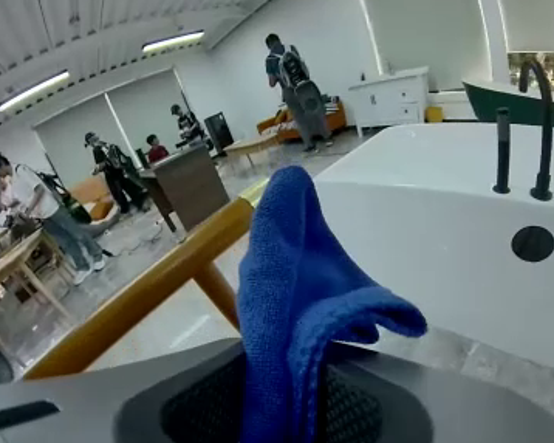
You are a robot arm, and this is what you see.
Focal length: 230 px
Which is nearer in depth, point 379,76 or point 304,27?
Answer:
Point 379,76.
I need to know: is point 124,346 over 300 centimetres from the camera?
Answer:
No.
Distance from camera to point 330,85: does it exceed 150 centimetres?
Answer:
Yes.
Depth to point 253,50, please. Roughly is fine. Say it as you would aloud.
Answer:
Four hundred six centimetres.
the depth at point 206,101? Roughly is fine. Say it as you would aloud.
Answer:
Five hundred ten centimetres.
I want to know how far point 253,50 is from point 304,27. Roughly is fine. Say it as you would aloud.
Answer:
One hundred twenty-seven centimetres.
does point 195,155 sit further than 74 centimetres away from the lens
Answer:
Yes.
